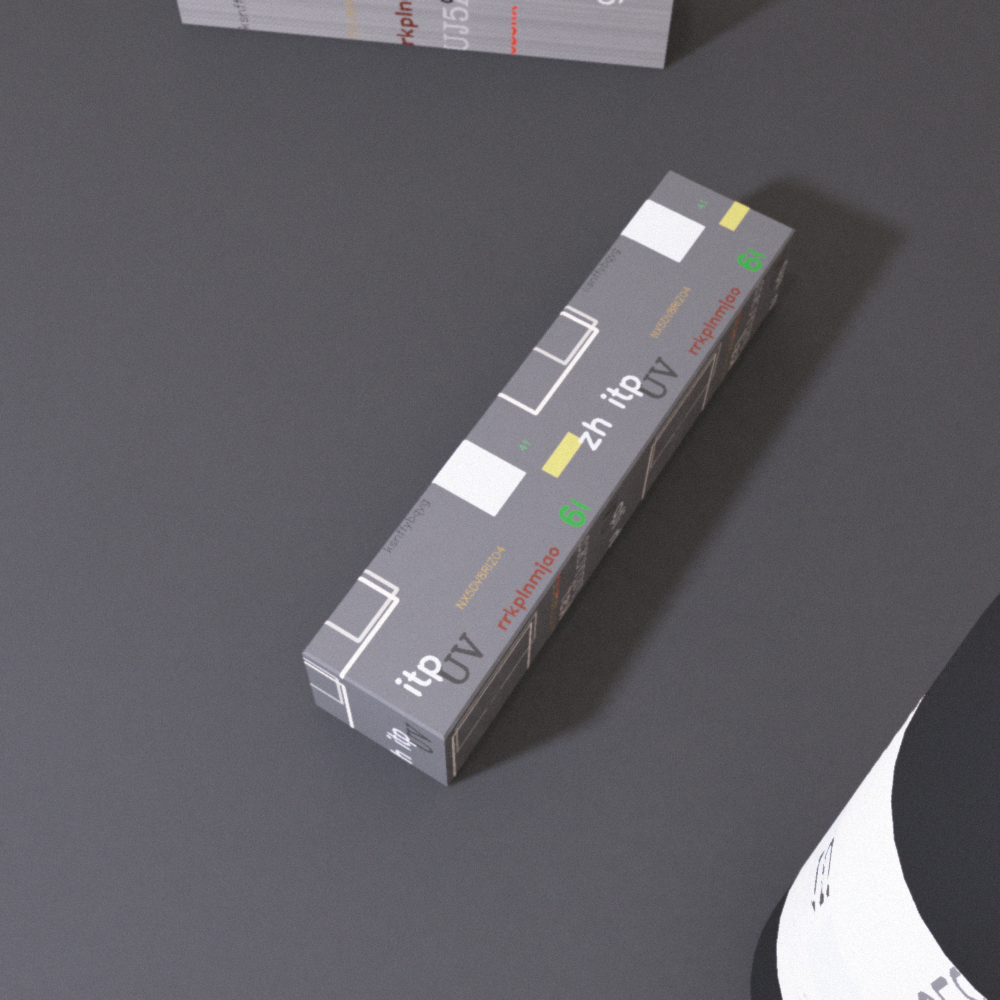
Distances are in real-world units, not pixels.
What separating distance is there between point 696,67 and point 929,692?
34.7cm

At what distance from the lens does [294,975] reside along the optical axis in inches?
14.96

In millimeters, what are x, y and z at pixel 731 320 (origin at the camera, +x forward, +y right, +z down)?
(435, 68, -53)

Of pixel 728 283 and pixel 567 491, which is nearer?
pixel 567 491

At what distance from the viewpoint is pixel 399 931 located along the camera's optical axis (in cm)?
38.6

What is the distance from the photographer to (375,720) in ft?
1.290

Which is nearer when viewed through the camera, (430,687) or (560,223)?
(430,687)

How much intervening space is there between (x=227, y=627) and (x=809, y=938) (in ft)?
0.636

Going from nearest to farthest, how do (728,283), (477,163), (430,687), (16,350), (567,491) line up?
1. (430,687)
2. (567,491)
3. (728,283)
4. (16,350)
5. (477,163)

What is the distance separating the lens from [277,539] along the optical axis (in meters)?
0.441

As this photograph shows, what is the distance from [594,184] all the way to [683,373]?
0.113 meters

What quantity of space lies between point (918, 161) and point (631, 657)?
0.217m

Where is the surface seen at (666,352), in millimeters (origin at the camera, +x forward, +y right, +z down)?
(429, 48, -43)

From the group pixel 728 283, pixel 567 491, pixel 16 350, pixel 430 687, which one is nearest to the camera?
pixel 430 687

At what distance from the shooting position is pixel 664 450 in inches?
17.37

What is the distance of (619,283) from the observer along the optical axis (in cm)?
44.1

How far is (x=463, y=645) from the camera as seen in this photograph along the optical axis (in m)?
0.384

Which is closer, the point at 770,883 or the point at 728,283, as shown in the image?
the point at 770,883

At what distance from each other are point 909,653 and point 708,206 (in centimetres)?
14.8

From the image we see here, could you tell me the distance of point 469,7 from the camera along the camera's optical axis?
52.1 centimetres

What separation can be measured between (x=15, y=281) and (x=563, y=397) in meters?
0.194

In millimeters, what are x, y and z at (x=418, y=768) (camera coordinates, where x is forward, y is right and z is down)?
(406, -22, 74)

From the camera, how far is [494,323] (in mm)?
480
